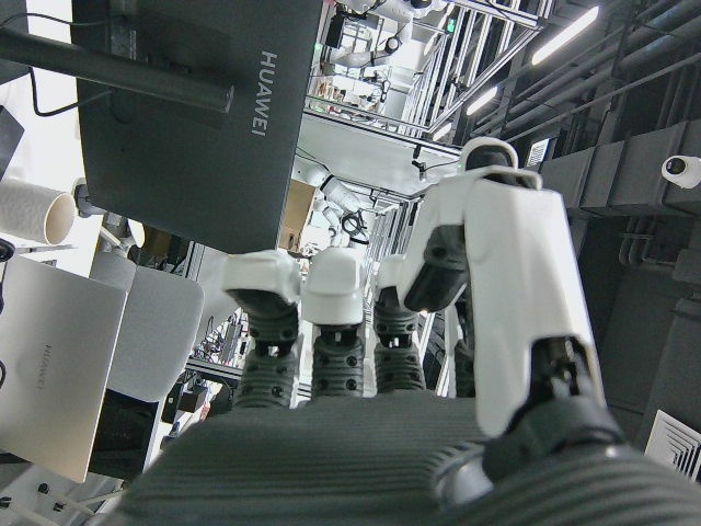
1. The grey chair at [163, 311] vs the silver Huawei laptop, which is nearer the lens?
The silver Huawei laptop
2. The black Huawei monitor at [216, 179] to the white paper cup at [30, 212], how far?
Approx. 274 mm
